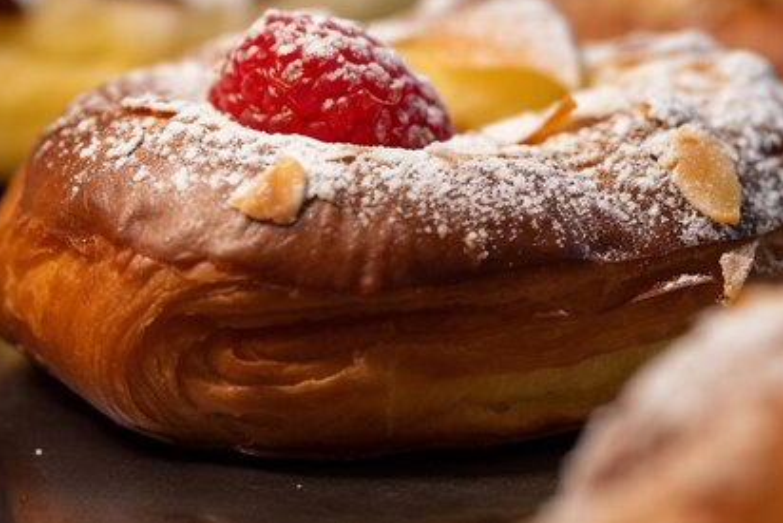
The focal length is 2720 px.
[INFO] the sliced almond at (704, 174) range from camera (cm): 27
[INFO] shallower of point (487, 44) and the danish pastry at (405, 225): danish pastry at (405, 225)
[INFO] nearer of point (681, 390) and the raspberry: point (681, 390)
